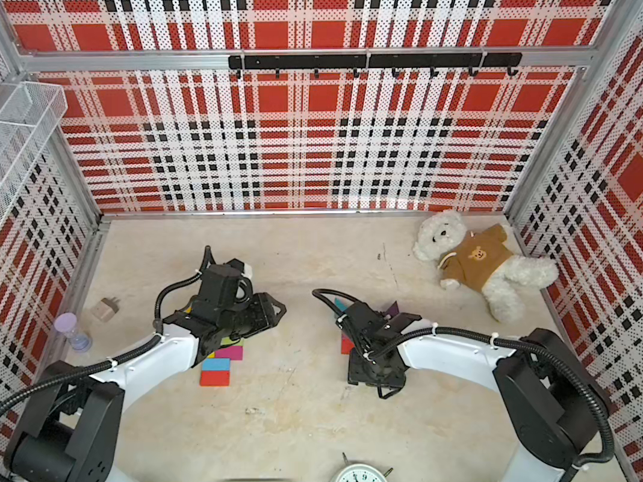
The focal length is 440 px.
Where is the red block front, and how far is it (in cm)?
(206, 378), 91.5 cm
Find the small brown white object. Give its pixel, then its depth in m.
(105, 309), 1.015 m
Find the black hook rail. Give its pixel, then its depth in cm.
(237, 64), 89.9 cm
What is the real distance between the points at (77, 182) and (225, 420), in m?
0.72
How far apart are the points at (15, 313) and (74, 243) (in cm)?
31.1
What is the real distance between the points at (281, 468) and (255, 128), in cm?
75.5
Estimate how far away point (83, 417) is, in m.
0.45
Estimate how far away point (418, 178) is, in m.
1.22
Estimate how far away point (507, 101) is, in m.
1.01
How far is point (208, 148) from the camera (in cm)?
112.3
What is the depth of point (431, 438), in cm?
85.7
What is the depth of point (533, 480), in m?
0.56
